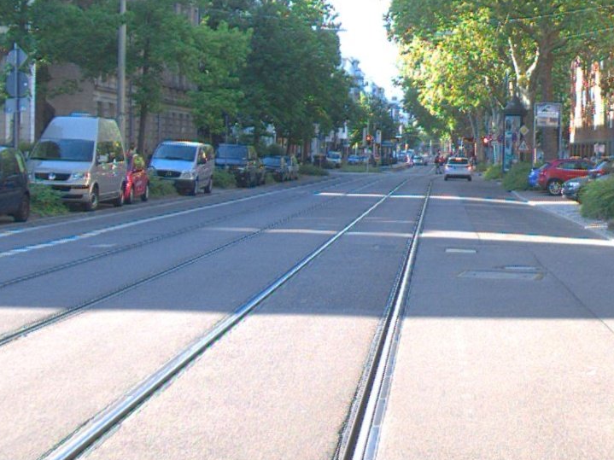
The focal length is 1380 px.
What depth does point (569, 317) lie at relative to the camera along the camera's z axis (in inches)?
507

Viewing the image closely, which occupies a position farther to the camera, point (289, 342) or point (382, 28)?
point (382, 28)

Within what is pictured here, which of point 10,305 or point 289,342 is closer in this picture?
point 289,342

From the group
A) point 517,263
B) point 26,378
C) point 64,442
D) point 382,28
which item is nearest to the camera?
point 64,442

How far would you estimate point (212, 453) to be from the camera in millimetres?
7173

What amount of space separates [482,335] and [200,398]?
11.5 feet

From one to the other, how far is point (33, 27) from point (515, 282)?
20487 mm

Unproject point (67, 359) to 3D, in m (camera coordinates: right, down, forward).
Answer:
(-1.71, 0.89, 10.38)

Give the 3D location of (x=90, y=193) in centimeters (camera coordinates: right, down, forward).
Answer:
(-560, -94, 3705)

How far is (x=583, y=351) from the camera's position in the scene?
34.8ft

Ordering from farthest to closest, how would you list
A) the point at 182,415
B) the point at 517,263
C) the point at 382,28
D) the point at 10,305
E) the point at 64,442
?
1. the point at 382,28
2. the point at 517,263
3. the point at 10,305
4. the point at 182,415
5. the point at 64,442

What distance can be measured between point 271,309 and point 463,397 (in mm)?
5164

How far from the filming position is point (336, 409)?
27.6ft

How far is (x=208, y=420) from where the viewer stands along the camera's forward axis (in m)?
7.99

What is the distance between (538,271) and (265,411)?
10.6 metres

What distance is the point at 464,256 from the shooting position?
69.5 ft

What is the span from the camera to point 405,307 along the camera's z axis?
1390 centimetres

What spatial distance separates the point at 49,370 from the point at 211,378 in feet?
3.75

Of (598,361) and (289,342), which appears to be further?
(289,342)

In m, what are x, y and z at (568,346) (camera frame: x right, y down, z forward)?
(2.11, 0.90, 11.05)

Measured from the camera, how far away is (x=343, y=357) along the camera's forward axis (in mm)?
10556

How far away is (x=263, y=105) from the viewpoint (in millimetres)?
76399

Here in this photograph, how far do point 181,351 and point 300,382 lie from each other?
1841 mm
